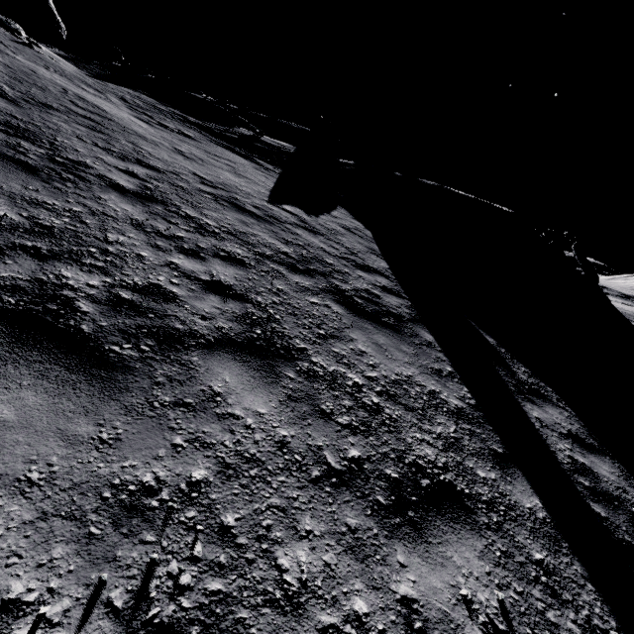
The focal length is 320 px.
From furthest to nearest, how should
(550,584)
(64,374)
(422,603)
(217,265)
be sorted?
(217,265) → (550,584) → (64,374) → (422,603)

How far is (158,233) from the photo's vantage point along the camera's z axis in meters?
4.72

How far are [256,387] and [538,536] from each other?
293cm

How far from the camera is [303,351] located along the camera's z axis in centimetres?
376

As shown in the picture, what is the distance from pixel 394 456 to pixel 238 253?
3942 millimetres

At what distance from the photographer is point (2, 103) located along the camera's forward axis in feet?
21.6

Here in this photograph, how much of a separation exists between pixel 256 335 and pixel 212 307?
0.63 meters

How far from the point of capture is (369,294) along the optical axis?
6336 mm

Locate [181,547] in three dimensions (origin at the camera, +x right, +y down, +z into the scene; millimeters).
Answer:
(-736, 1254, 1727)

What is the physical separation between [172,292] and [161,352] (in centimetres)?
104

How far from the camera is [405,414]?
3568 millimetres

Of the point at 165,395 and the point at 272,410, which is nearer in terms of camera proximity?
the point at 165,395

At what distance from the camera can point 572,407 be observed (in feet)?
19.4

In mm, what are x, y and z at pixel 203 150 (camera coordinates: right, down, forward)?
(-4311, -6343, 12047)

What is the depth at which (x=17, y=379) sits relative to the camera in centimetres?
209

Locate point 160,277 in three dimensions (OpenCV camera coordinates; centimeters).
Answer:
(-186, -47, 378)

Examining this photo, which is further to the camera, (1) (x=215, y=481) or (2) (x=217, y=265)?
(2) (x=217, y=265)

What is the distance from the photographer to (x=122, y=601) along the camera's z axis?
1468mm

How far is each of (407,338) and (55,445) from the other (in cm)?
466

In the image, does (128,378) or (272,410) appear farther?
(272,410)

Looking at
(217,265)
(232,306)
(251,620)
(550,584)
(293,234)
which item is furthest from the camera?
(293,234)

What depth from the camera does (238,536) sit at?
1885 millimetres

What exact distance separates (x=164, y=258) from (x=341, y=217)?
29.0ft
